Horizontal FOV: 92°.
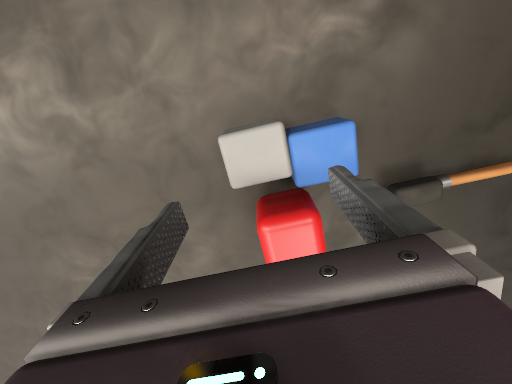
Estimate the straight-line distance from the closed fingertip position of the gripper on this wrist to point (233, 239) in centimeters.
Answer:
20.7

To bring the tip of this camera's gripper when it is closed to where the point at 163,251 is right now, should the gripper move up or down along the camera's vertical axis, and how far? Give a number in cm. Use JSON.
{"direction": "down", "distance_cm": 2.9}

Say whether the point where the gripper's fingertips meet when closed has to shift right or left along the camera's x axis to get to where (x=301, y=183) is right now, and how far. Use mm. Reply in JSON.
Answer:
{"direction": "right", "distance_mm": 53}

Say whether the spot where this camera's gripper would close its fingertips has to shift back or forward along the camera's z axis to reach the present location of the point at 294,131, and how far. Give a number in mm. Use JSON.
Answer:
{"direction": "forward", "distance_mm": 92}

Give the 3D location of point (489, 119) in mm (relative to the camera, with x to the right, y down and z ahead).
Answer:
(297, -92, 317)

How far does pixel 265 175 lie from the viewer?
0.285 meters

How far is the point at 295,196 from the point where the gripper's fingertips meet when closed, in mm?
134

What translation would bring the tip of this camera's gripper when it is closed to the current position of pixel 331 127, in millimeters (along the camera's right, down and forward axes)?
(81, -75, 81)

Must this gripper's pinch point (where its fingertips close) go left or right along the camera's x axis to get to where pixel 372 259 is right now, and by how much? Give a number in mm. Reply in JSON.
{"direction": "right", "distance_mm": 31}

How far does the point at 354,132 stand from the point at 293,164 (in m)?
0.073

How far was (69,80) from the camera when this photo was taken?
0.979 ft

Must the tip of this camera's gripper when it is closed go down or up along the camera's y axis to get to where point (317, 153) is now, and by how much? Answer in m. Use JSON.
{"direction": "up", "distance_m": 0.048}

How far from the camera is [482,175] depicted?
32.5cm

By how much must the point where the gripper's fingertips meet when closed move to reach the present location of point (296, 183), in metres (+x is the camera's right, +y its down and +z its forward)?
(0.048, -0.015, 0.105)

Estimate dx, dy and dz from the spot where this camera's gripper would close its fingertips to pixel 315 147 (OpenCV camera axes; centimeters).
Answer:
(6.6, -5.4, 8.8)

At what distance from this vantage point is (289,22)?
0.278 meters

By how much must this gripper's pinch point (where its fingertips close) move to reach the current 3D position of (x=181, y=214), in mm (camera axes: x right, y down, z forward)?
(-54, 11, -3)

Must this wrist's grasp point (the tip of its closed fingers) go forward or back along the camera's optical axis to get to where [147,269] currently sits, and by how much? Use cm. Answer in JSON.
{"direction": "back", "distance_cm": 5.9}

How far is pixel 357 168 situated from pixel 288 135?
8.8 centimetres

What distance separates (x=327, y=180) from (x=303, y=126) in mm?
71
